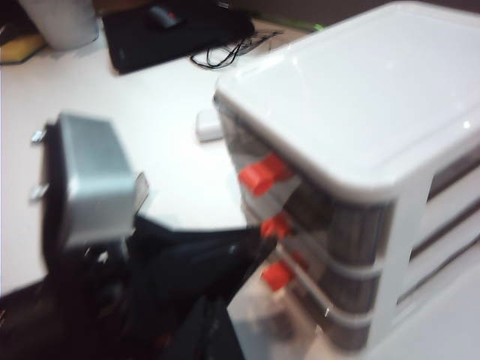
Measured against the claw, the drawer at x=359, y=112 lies right.
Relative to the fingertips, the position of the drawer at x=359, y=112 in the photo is higher.
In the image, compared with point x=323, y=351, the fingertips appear higher.
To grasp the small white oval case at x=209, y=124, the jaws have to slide left.
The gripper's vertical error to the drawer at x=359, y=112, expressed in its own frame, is 24 millimeters up.
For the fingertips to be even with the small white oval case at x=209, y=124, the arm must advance 342 millimeters.
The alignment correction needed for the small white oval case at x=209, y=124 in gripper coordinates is 42 millimeters to the left and 86 millimeters down.
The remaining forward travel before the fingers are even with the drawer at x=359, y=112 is 94 millimeters.
